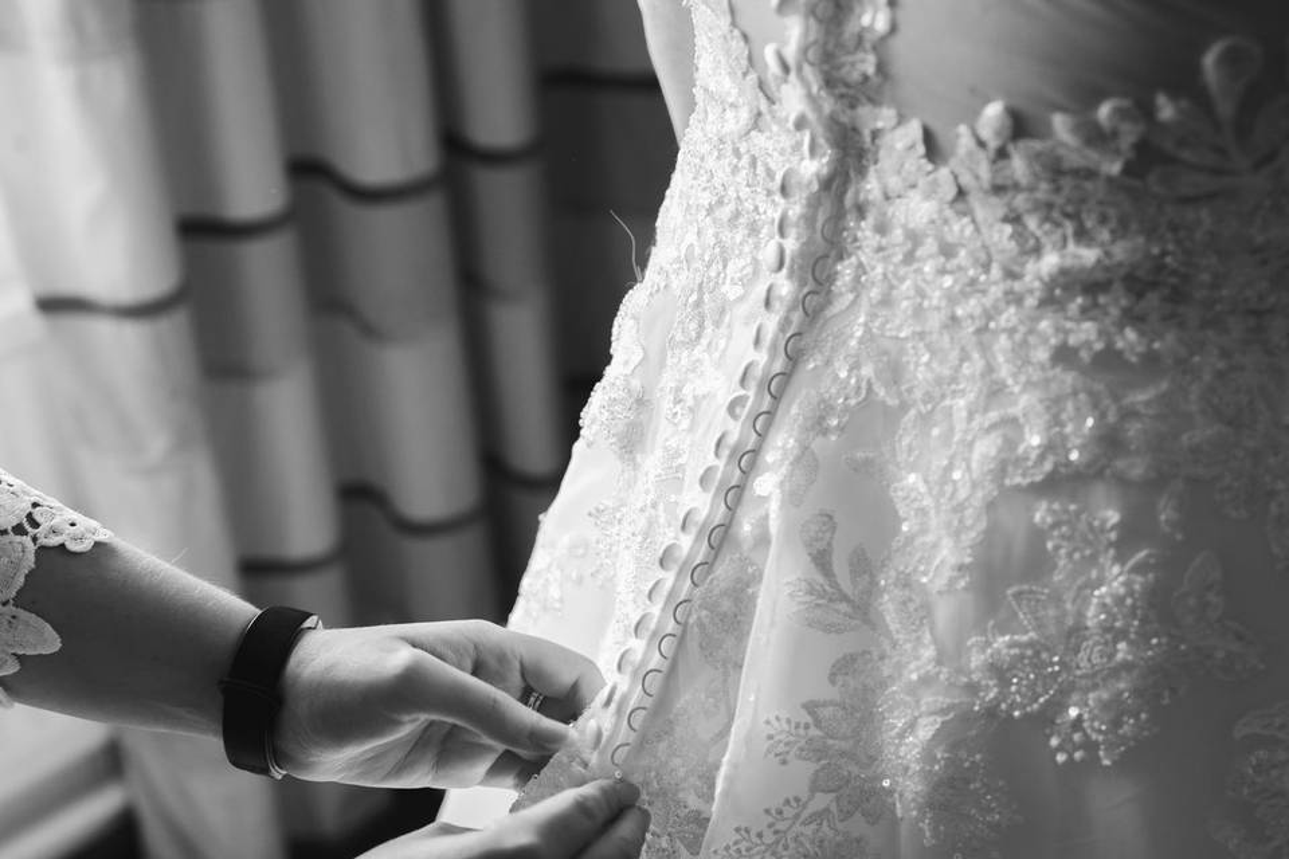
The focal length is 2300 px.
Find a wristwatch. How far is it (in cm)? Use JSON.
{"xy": [259, 686], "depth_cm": 79.6}
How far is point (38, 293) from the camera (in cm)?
119.2
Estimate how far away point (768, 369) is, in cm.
73.7
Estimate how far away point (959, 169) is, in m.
0.693
